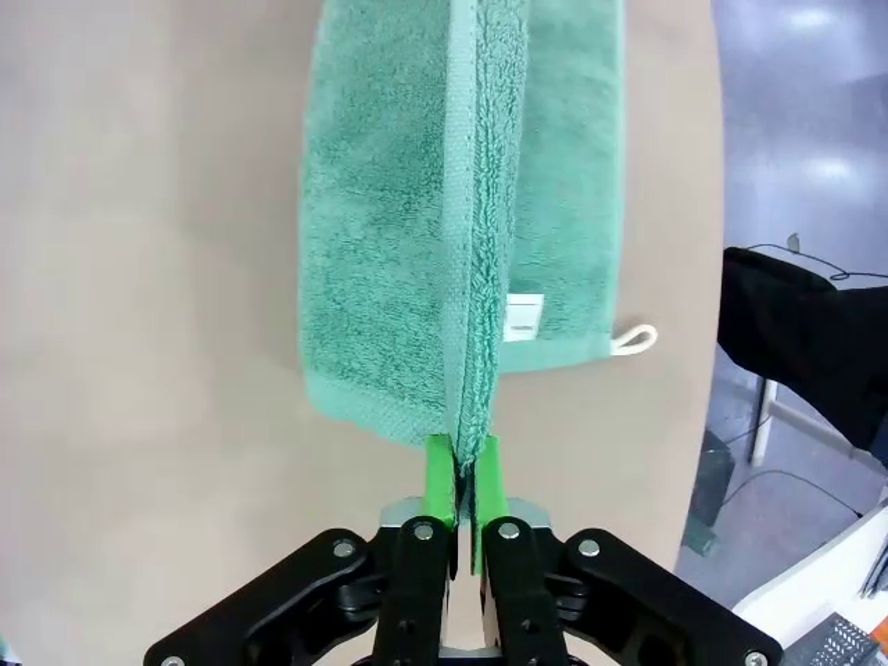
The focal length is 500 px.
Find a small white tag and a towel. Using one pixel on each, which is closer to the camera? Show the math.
Small white tag: pixel (523, 315), depth ≈ 27.9 cm
Towel: pixel (458, 210), depth ≈ 12.7 cm
Comparison: 12.7 < 27.9
Closer to the camera: towel
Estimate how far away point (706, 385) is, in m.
0.339
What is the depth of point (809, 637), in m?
0.579
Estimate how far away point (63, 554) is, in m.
0.243
